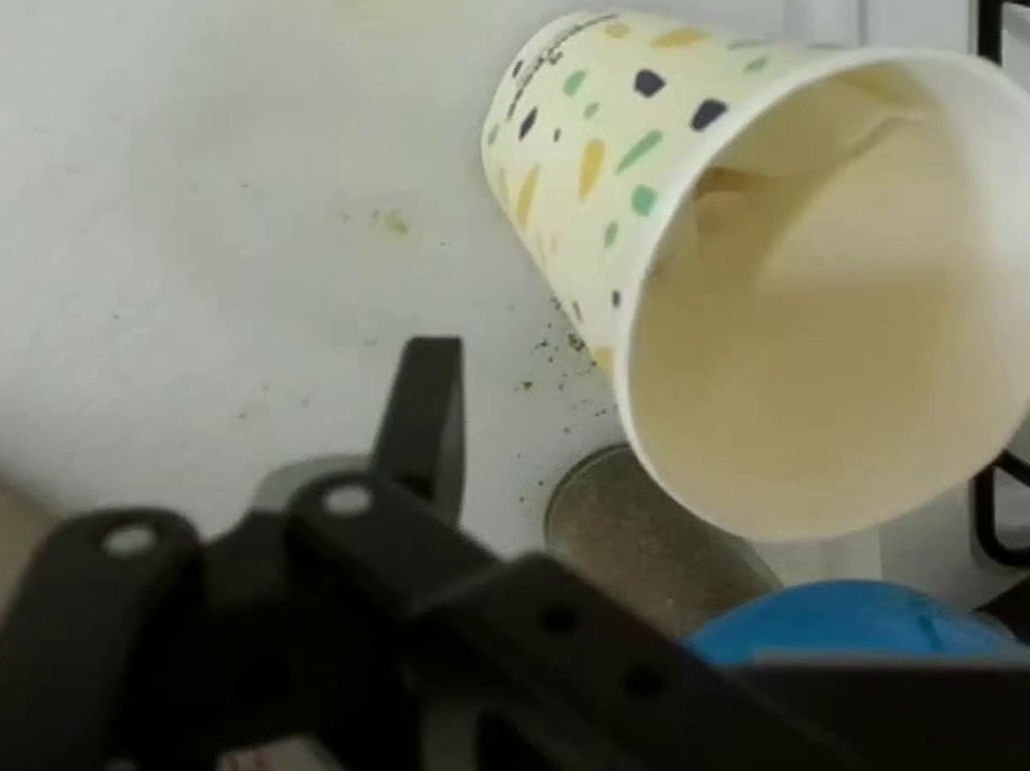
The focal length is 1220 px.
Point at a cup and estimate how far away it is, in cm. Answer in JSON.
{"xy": [790, 201], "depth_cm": 26.8}
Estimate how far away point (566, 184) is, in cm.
22.2
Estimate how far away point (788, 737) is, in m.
0.076
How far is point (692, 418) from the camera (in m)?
0.231
